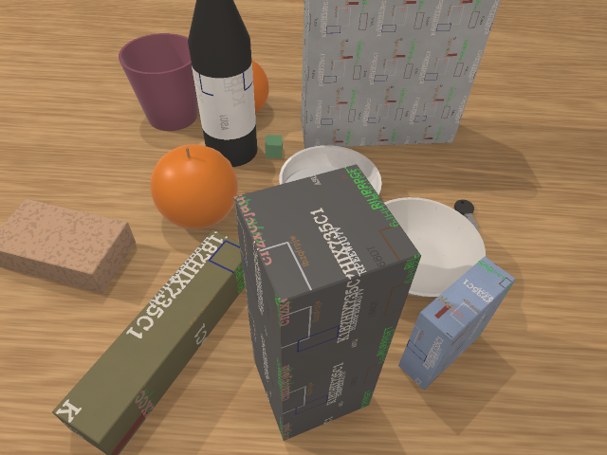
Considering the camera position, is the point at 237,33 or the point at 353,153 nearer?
the point at 237,33

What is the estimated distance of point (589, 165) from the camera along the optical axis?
56.4cm

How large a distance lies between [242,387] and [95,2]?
2.380 feet

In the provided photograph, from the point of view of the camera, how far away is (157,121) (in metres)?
0.575

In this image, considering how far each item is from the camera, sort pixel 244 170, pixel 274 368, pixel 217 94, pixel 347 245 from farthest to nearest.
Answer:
pixel 244 170 > pixel 217 94 > pixel 274 368 > pixel 347 245

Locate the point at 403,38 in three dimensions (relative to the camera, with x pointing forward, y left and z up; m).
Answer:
(0.474, -0.099, 0.188)

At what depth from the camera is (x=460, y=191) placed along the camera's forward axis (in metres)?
0.530

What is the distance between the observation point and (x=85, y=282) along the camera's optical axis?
1.395ft

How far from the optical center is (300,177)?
38.0cm

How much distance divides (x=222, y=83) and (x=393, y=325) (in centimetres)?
30.3

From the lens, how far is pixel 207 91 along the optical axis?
474 mm

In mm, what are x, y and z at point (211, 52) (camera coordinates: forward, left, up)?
(441, 84, 162)

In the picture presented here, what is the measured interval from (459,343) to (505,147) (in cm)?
32.1

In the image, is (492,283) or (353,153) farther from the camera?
(353,153)

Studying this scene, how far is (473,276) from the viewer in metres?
0.349

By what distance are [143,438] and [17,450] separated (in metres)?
0.089

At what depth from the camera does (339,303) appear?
9.01 inches
